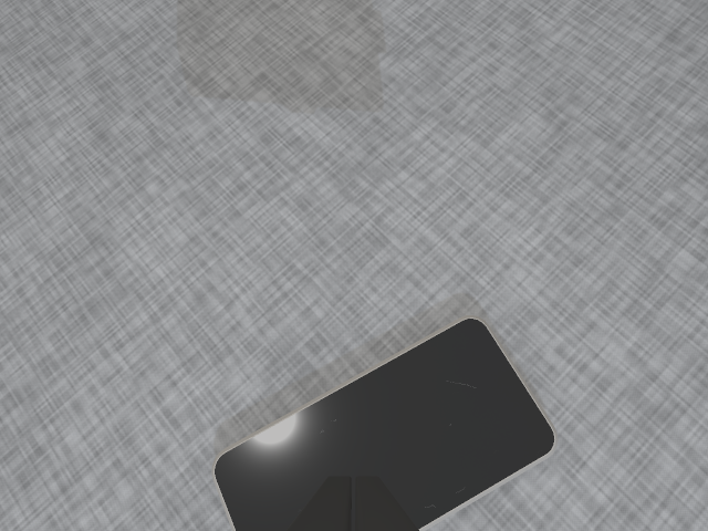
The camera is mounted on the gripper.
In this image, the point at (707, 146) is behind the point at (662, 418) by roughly 4 centimeters.
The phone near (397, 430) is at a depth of 20 centimeters.
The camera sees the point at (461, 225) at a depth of 24 centimeters.
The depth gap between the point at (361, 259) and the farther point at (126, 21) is 7 centimeters.
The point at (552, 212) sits 23 centimeters from the camera.
